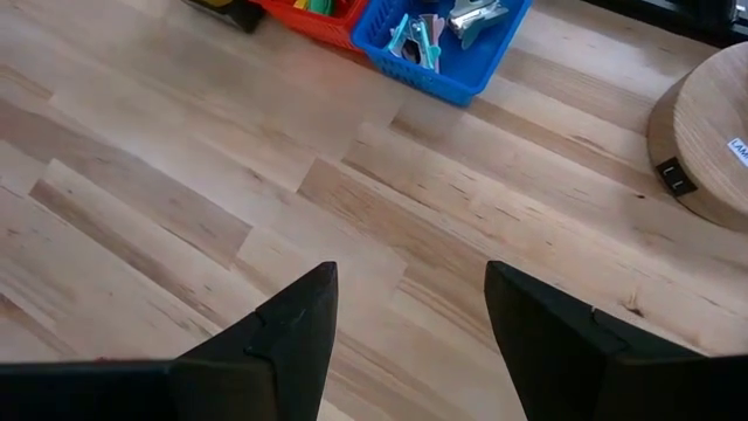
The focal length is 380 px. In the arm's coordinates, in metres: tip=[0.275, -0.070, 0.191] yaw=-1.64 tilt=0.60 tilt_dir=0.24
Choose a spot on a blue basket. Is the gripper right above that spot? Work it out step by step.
Blue basket: at (469, 64)
Spot straight below the gripper: (444, 285)
Error right in the picture ≈ 0.027 m
Error up in the picture ≈ 0.193 m
Picture right, in the arm's axes = (cos(yaw), sin(yaw)) = (cos(-1.64), sin(-1.64)) = (-0.069, -0.998)
Picture up, in the arm's axes = (-sin(yaw), cos(yaw)) = (0.998, -0.069)
Move = error right * picture right + error up * picture up = 0.027 * (-0.069, -0.998) + 0.193 * (0.998, -0.069) = (0.191, -0.040) m
Goal = tip + move = (0.275, -0.070) + (0.191, -0.040) = (0.466, -0.110) m
Length of the move = sqrt(0.191^2 + (-0.040)^2) = 0.195 m
Lined up (within 0.02 m)? 0.195 >= 0.02, so no
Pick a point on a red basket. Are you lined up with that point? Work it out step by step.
Red basket: at (325, 28)
Spot straight below the gripper: (444, 285)
Error right in the picture ≈ -0.090 m
Error up in the picture ≈ 0.207 m
Picture right, in the arm's axes = (cos(yaw), sin(yaw)) = (cos(-1.64), sin(-1.64)) = (-0.069, -0.998)
Picture up, in the arm's axes = (-sin(yaw), cos(yaw)) = (0.998, -0.069)
Move = error right * picture right + error up * picture up = -0.090 * (-0.069, -0.998) + 0.207 * (0.998, -0.069) = (0.213, 0.076) m
Goal = tip + move = (0.275, -0.070) + (0.213, 0.076) = (0.488, 0.006) m
Length of the move = sqrt(0.213^2 + 0.076^2) = 0.226 m
Lined up (within 0.02 m)? 0.226 >= 0.02, so no
